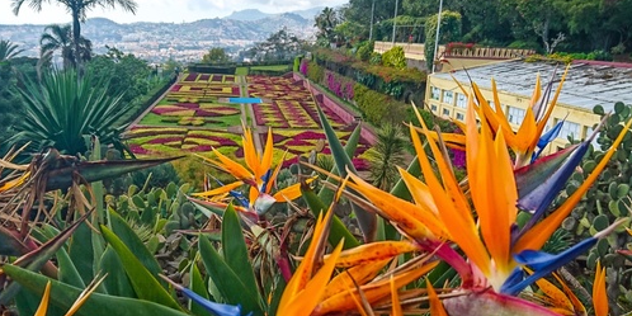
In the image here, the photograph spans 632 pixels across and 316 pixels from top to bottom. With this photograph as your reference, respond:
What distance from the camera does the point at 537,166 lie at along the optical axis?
59cm

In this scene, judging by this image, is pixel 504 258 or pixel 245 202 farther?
pixel 245 202

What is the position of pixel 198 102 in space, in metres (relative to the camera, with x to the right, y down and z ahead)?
(-5.59, -2.67, 23.52)

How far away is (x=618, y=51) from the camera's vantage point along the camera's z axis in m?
22.0

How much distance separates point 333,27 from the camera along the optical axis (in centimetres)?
4379

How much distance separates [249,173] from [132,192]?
3.46 meters

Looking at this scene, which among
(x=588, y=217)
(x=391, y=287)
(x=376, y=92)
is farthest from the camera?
(x=376, y=92)

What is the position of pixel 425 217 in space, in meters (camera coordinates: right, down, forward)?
(0.12, 0.06, 0.52)

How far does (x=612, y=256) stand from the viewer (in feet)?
6.37

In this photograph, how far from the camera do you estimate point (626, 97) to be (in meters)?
8.73

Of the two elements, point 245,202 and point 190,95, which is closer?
point 245,202

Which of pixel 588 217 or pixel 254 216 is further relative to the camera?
pixel 588 217

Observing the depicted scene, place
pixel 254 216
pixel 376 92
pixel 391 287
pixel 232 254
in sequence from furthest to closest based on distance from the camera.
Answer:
pixel 376 92 > pixel 254 216 > pixel 232 254 > pixel 391 287

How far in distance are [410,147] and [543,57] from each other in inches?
548

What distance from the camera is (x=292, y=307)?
18.2 inches

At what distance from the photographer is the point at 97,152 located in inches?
45.0

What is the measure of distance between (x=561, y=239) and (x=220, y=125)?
52.6 feet

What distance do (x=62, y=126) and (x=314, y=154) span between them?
197 inches

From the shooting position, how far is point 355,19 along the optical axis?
1590 inches

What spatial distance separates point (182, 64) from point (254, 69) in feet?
24.8

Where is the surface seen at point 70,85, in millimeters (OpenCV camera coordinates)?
(-3236, -955, 6509)

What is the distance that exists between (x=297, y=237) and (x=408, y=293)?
579mm

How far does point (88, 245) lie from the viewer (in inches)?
36.3
